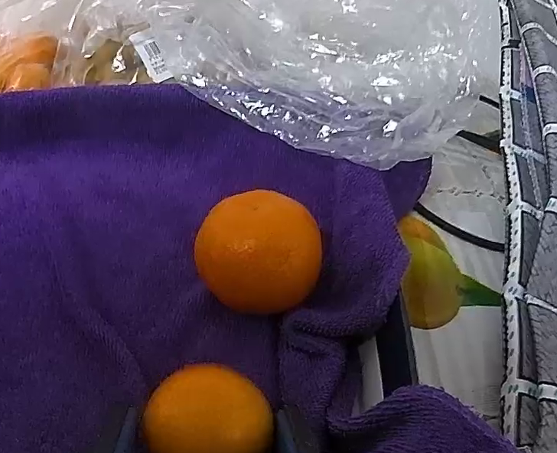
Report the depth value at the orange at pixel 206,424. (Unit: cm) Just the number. 9.9
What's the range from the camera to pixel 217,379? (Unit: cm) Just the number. 10.8
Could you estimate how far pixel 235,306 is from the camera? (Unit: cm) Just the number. 15.2
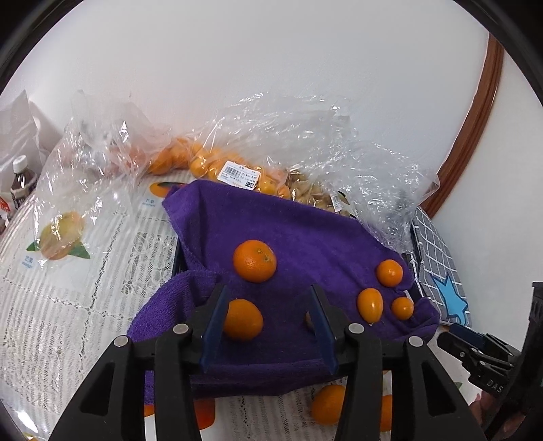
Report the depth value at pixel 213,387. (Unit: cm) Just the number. 10.4
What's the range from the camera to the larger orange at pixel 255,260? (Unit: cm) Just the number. 18.4
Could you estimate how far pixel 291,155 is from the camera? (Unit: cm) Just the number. 34.7
